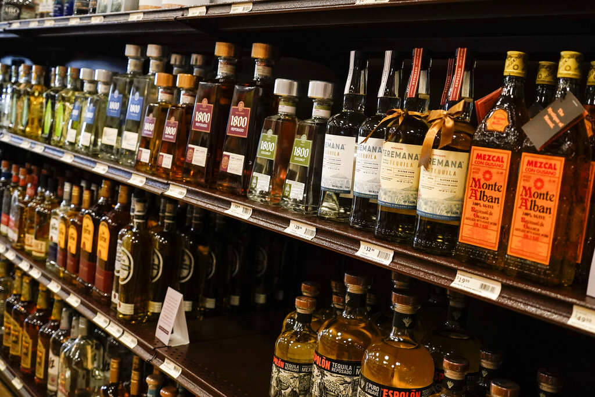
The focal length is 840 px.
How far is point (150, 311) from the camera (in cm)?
198.8
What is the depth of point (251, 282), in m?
2.015
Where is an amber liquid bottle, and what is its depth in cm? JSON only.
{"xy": [494, 172], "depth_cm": 118.0}
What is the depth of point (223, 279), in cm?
198.1
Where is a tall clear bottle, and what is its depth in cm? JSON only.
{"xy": [374, 145], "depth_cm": 134.8}
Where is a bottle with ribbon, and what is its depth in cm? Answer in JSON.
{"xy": [445, 164], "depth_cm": 123.3}
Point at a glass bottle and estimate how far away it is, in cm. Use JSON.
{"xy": [549, 199], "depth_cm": 112.1}
